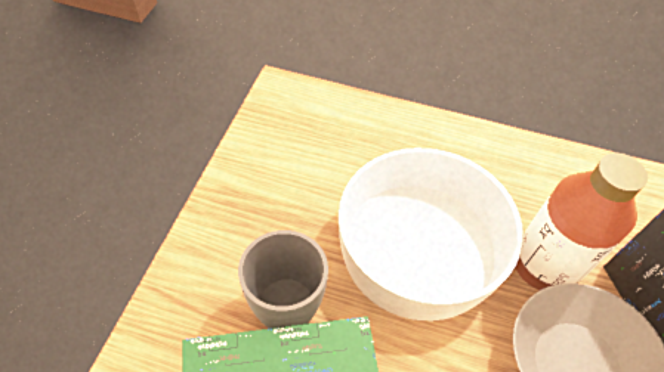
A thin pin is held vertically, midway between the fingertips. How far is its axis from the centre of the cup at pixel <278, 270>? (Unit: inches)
about 5.9 inches

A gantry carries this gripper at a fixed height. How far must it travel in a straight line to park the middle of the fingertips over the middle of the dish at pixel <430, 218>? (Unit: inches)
about 8.2 inches

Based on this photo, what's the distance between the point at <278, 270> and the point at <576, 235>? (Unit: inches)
about 8.5 inches

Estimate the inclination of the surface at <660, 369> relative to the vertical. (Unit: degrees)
about 41°

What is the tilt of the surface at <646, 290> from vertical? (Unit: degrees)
about 0°

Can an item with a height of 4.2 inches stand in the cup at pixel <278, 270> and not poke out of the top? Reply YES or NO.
NO

